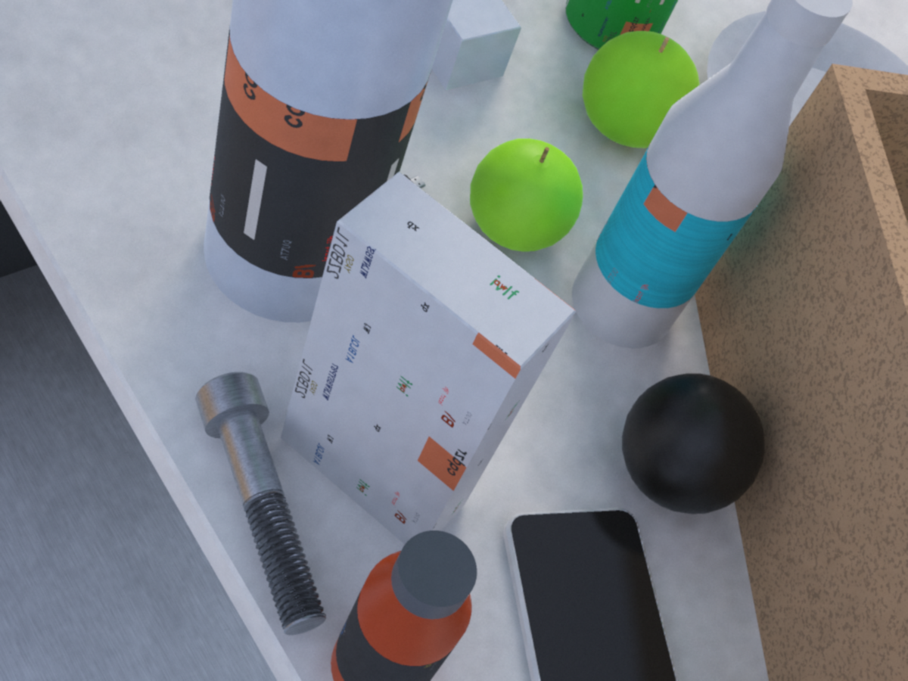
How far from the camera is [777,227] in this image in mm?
616

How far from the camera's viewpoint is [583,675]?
21.91 inches

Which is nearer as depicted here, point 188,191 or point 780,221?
point 780,221

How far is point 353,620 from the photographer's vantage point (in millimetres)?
491

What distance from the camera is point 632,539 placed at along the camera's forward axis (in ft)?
1.971

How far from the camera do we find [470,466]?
0.509 m

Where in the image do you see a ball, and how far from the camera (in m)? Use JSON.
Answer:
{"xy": [693, 443], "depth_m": 0.573}

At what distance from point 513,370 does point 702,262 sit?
0.677ft

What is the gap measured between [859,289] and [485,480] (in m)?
0.200

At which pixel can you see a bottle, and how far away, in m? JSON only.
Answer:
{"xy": [701, 178], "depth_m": 0.561}

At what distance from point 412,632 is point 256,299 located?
0.722 feet

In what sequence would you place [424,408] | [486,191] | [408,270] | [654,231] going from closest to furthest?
1. [408,270]
2. [424,408]
3. [654,231]
4. [486,191]

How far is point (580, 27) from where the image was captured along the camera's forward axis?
2.600 feet

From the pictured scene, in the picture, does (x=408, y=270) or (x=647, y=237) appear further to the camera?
(x=647, y=237)

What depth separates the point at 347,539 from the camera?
0.574 metres

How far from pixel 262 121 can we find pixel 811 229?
263mm

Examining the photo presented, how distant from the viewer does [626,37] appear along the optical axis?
72.3 centimetres

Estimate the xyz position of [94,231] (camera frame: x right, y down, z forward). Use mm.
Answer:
(-186, -56, 631)

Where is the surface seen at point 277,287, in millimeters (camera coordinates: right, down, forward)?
(-87, -26, 604)
